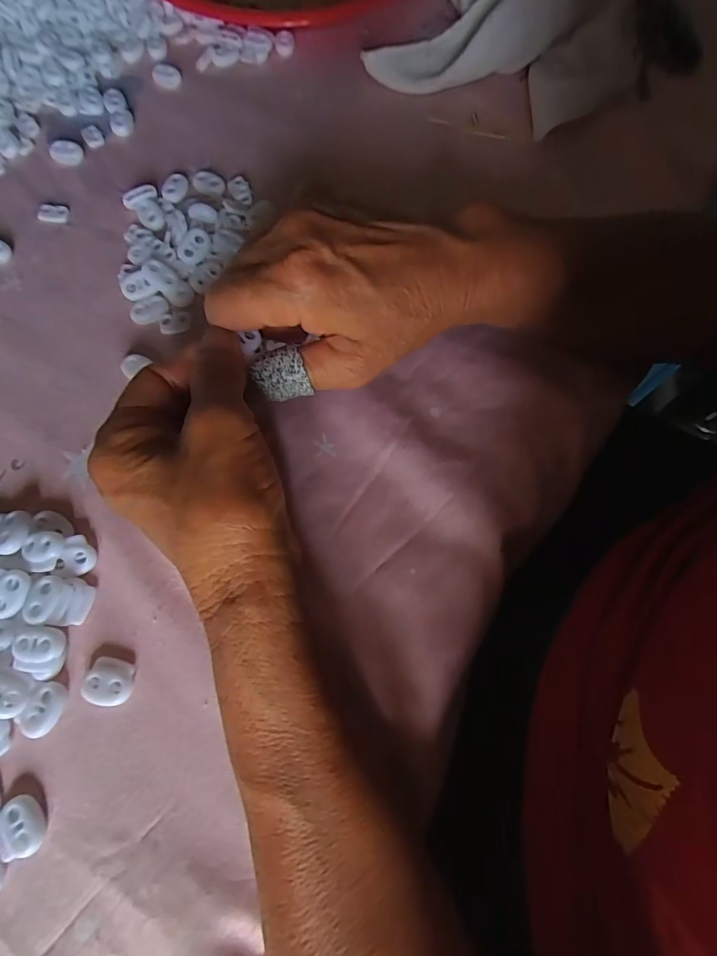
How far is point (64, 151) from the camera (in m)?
0.326
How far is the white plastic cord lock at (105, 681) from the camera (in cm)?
21.8
